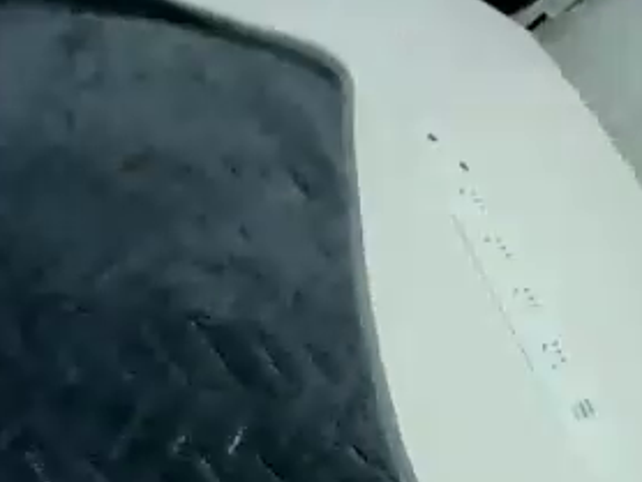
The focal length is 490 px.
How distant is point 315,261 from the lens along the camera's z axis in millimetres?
223

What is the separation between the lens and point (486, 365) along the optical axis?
253 mm

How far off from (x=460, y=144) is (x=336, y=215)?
0.631 ft

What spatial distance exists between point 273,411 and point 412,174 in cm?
21.3

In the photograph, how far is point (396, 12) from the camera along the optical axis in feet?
1.720

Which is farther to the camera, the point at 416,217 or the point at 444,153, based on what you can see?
the point at 444,153

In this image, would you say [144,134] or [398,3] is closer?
[144,134]

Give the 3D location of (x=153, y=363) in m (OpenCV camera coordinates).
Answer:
(-0.057, 0.035, 0.151)

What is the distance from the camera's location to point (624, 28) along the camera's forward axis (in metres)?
2.037

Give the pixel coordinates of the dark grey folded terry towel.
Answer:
[72, 351]

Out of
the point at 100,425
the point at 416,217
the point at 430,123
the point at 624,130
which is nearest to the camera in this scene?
the point at 100,425

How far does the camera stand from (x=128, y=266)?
167mm

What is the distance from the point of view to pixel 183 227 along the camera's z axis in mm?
190

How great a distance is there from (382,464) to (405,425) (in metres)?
0.040

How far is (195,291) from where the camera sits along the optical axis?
0.576 feet

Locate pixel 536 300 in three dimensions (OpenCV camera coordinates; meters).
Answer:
(0.152, 0.041, 0.319)

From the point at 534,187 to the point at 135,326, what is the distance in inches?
15.55

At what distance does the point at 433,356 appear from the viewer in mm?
237
